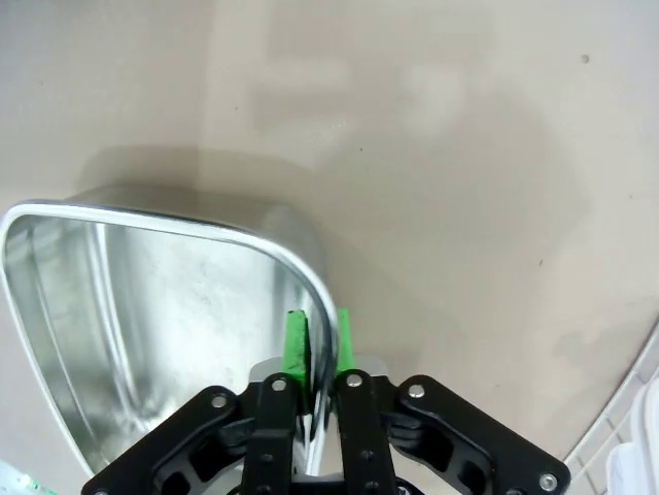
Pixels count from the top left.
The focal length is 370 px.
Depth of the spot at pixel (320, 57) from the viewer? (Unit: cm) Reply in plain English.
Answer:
Measured from the camera, the spot at pixel (320, 57) is 11.9cm away.
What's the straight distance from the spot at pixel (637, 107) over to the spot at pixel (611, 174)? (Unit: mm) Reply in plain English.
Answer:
The Euclidean distance from the spot at pixel (637, 107) to the spot at pixel (611, 174) measures 34mm.
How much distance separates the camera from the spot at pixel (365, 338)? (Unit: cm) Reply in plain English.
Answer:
The range from the camera to the spot at pixel (365, 338) is 15.6cm.
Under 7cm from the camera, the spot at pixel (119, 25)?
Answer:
no
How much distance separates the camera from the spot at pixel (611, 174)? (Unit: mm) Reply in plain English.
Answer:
The spot at pixel (611, 174) is at a depth of 124mm.
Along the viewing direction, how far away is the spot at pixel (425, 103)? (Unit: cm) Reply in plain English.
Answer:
The spot at pixel (425, 103) is at a depth of 12.2cm.
